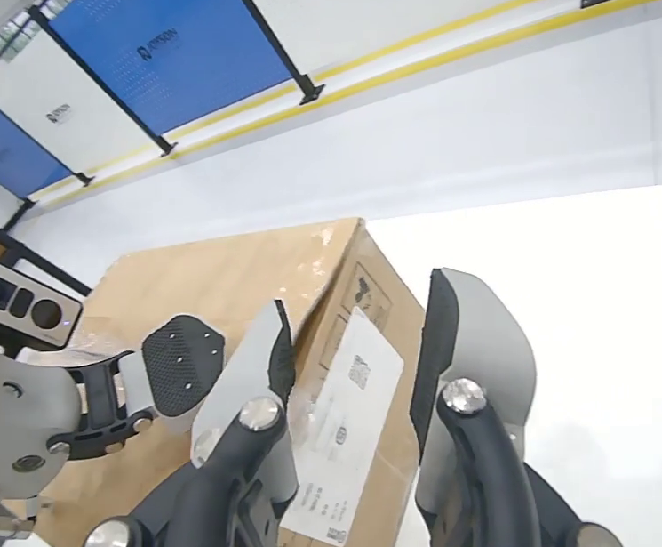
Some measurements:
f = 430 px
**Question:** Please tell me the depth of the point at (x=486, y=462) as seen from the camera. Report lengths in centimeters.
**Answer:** 6.9 centimeters.

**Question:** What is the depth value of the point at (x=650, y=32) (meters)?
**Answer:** 1.327 meters.

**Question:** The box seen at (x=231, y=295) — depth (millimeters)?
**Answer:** 304 millimeters.

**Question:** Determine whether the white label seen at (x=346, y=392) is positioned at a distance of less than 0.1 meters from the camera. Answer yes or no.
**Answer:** No.

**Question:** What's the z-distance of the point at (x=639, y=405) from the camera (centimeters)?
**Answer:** 26.0 centimeters.

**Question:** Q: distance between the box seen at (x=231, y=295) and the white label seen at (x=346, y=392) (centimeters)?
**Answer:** 10.6 centimeters.

